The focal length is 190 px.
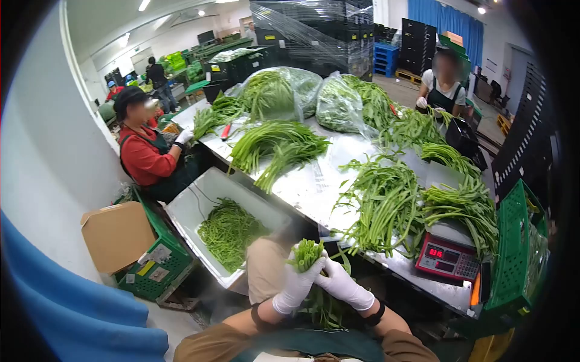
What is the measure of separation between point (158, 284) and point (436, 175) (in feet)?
4.994

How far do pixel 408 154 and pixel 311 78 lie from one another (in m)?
0.684

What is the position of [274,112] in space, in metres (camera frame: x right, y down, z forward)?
(-0.032, -0.387, 1.031)

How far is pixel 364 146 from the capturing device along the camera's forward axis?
31.97 inches

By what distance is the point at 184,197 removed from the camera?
3.390ft

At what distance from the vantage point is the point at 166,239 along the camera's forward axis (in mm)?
727

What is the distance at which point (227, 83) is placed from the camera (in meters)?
1.307

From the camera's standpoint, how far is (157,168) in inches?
31.89

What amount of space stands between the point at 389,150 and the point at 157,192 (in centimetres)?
141.4

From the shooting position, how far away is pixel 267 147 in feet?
2.715

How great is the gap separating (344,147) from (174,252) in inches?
38.37

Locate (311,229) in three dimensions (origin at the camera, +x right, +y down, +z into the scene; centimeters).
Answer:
(13.6, 22.2, 78.7)

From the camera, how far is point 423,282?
14.91 inches

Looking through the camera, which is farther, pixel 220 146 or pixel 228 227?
pixel 228 227

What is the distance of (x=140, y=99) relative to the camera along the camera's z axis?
29.45 inches

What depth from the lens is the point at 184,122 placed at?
1322mm

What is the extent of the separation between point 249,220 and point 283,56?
1.552m

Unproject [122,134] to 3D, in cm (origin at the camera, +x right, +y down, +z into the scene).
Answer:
(-90.1, -25.3, 74.9)

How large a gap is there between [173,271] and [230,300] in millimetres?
404
